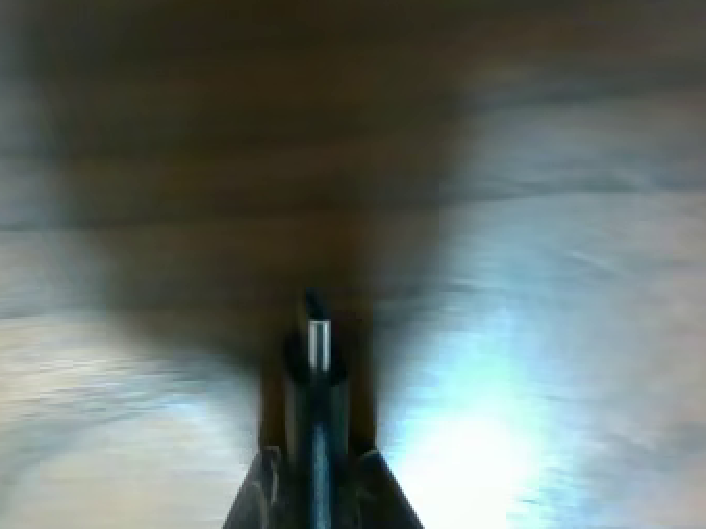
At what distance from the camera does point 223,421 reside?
0.090 m

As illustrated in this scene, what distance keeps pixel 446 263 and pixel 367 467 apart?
3.0cm

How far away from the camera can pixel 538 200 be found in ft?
0.233

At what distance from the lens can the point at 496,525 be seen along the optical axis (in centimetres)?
10.4

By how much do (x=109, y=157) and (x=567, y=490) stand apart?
0.253 feet

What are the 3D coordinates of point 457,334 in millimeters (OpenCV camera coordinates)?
(12, 8, 82)

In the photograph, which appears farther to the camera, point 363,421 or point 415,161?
point 363,421

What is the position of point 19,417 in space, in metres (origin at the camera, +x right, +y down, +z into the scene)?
(-0.046, 0.021, 0.090)

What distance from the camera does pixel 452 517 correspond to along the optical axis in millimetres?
103

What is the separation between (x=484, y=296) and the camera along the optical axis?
78 mm

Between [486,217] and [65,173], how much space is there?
0.145ft

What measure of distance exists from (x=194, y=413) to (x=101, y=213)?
32 mm

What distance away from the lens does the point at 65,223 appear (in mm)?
72

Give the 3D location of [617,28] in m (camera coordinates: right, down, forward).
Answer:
(0.023, -0.021, 0.061)

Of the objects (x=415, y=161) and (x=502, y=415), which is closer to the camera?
(x=415, y=161)

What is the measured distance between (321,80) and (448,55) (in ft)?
0.039

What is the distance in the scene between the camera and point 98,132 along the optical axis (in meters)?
0.065

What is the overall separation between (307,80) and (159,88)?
0.014 meters

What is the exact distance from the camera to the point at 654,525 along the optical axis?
104mm

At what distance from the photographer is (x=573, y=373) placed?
0.085m
